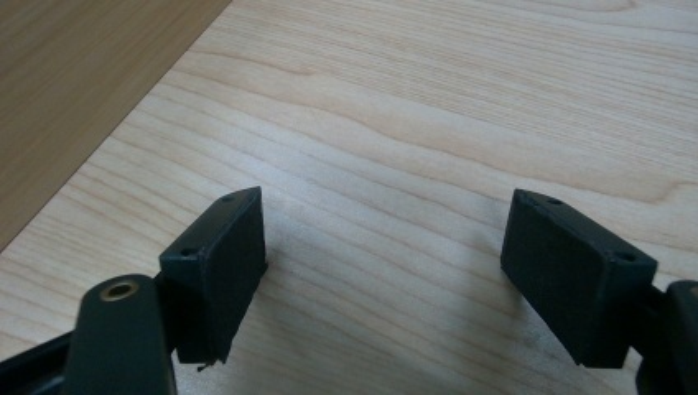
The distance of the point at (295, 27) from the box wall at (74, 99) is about 0.088 metres.
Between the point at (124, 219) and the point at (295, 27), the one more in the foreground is the point at (124, 219).
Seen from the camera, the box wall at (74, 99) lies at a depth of 0.112 metres.
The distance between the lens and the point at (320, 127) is 0.129 metres.
